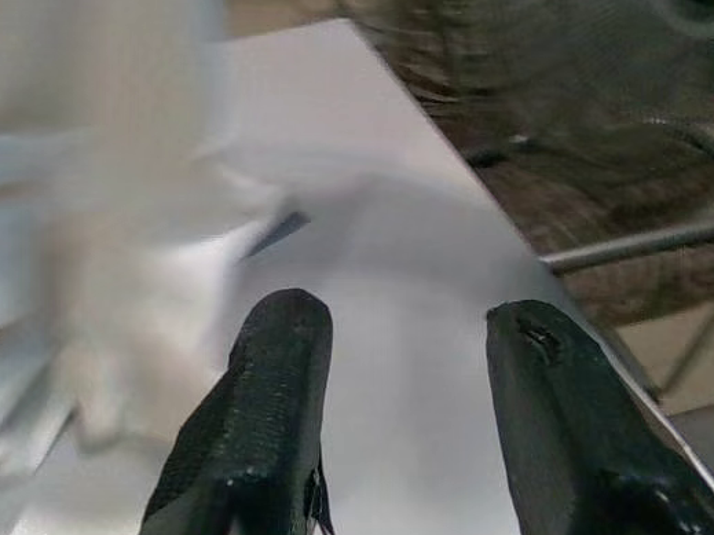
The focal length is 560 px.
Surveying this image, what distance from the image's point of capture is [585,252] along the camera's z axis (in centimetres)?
66.4

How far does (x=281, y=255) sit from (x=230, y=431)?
0.21 metres

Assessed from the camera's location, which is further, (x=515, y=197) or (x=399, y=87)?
(x=515, y=197)

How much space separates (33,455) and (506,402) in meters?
0.15

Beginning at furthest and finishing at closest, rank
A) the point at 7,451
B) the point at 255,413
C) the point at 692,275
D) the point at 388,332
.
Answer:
the point at 692,275 → the point at 388,332 → the point at 7,451 → the point at 255,413

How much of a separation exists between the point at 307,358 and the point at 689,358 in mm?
928

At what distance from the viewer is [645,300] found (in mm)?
686

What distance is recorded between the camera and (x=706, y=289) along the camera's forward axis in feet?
2.27

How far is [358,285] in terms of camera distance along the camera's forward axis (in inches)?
9.84

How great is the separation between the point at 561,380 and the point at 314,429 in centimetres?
3.2

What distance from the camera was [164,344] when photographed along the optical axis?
211mm

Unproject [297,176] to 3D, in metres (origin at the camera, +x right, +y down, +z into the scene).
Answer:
(-0.034, -0.049, 0.308)

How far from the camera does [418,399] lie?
205 millimetres

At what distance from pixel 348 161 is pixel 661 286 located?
0.53 m

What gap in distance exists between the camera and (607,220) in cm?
70.0

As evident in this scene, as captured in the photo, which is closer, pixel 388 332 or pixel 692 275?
pixel 388 332

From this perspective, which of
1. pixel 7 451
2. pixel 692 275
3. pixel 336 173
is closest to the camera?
pixel 7 451

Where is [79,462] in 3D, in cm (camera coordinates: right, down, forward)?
(-8.7, 6.1, 17.1)

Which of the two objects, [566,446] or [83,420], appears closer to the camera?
[566,446]

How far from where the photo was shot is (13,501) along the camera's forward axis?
15.9 cm

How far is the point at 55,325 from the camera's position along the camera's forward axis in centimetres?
19.7

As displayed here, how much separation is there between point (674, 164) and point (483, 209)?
0.56 metres

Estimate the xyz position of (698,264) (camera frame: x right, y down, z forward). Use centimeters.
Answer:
(41.2, -0.3, 67.3)
